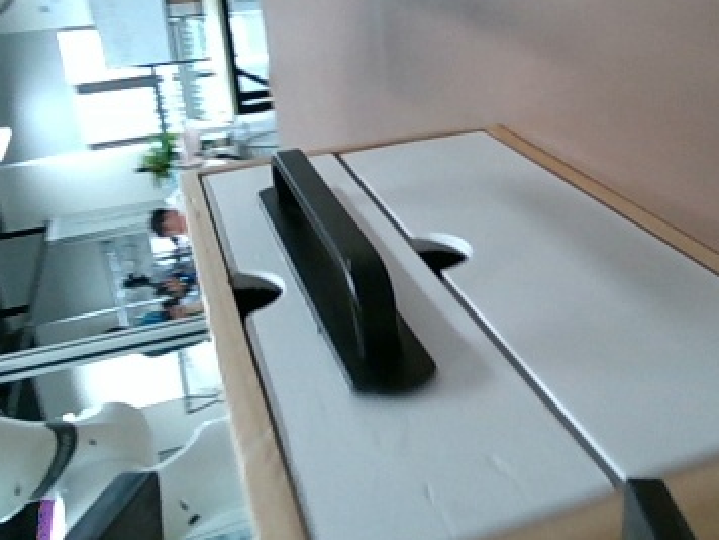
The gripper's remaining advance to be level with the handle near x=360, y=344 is 9 centimetres.
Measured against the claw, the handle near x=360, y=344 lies left.
